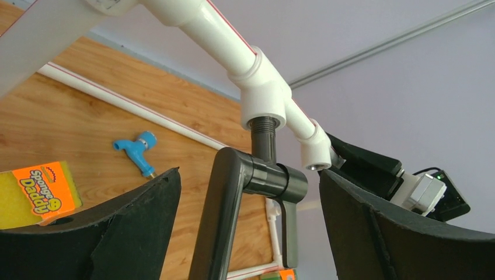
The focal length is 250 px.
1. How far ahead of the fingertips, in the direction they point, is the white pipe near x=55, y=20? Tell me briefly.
That'd be 0.057 metres.
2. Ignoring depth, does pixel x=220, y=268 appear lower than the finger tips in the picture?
Yes.
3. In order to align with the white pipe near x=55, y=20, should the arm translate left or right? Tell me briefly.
Left, that's it.
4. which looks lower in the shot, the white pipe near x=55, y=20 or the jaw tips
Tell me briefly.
The jaw tips are lower in the shot.
